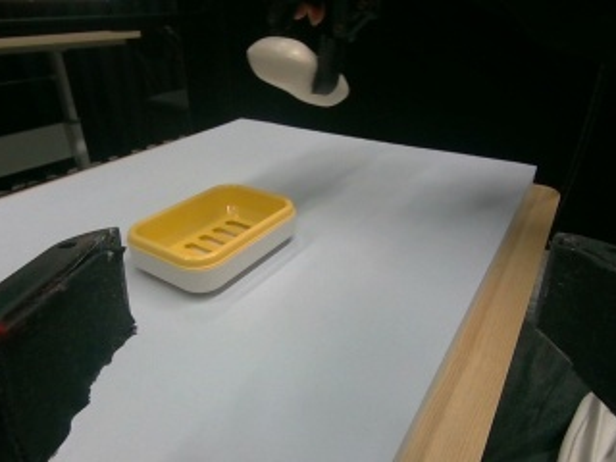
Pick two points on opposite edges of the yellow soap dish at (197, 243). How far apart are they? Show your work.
Physical span ≈ 13.5 cm
Edges: (145, 270), (292, 202)
Span in pixels = √((292 − 145)² + (270 − 202)²) = 162 px
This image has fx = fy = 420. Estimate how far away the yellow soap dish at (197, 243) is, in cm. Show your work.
Depth = focal length × physical span ÷ span in pixels = 420 × 13.5 ÷ 162 = 35.0 cm
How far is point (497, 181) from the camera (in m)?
0.504
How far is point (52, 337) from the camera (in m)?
0.066
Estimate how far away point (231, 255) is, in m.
0.311
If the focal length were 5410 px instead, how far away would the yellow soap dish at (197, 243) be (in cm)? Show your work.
Depth = focal length × physical span ÷ span in pixels = 5410 × 13.5 ÷ 162 = 450.8 cm
